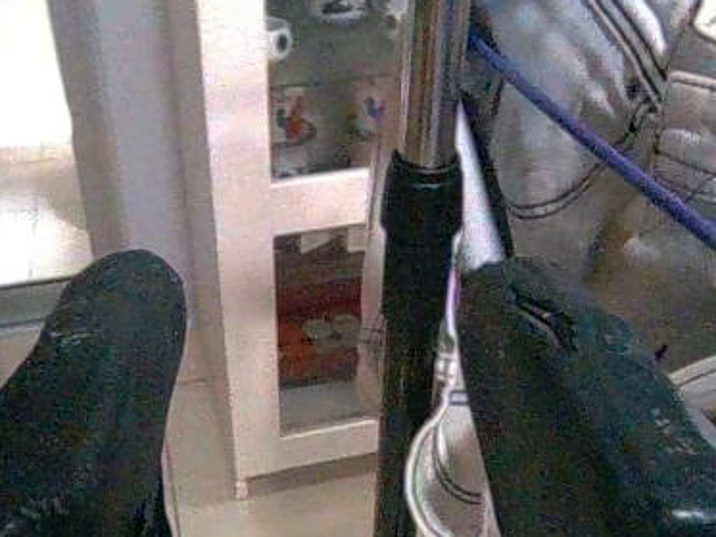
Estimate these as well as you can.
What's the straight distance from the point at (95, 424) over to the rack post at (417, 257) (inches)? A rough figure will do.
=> Around 10in.
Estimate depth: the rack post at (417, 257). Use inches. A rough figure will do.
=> The rack post at (417, 257) sits about 12in away.
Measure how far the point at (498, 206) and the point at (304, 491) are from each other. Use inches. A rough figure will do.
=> About 30in.
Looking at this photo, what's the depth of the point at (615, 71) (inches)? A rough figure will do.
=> I'd say 13in.
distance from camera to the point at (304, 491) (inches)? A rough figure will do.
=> The point at (304, 491) sits about 41in away.
